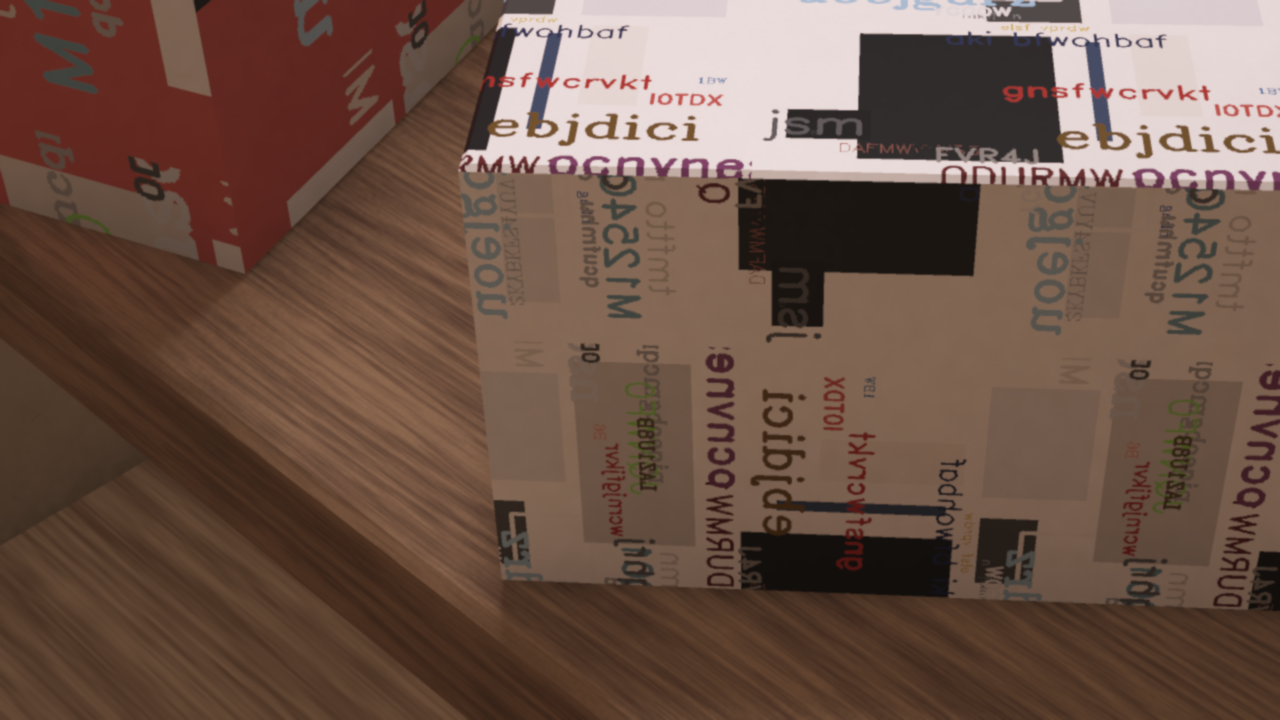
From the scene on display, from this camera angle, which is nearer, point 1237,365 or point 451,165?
point 1237,365

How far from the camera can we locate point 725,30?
30.5 centimetres

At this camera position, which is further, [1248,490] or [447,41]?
[447,41]

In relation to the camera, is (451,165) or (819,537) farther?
(451,165)

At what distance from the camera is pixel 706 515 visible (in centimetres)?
31.8

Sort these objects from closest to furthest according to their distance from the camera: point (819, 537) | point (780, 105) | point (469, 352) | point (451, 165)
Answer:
point (780, 105)
point (819, 537)
point (469, 352)
point (451, 165)

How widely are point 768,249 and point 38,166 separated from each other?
0.172m

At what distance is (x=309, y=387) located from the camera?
0.368m

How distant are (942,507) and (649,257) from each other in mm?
60

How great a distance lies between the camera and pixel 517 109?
0.292 metres

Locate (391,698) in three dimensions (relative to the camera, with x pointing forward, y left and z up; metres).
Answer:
(1.184, 0.135, -0.184)

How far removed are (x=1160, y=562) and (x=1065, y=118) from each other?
7.1 centimetres

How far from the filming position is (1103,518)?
0.311 meters

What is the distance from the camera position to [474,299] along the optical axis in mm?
296

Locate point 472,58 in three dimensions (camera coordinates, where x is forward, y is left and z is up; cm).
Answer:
(44.7, 3.4, 6.2)

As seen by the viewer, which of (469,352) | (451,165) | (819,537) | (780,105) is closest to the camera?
(780,105)

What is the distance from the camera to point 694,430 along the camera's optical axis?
0.307m

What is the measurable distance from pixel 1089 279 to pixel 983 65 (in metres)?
0.034

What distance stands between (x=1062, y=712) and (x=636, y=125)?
103mm

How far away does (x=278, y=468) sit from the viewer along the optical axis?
35.5cm

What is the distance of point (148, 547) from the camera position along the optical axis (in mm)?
1282

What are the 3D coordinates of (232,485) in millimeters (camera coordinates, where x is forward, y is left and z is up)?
(373, 70, -22)

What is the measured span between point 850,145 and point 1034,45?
0.116ft
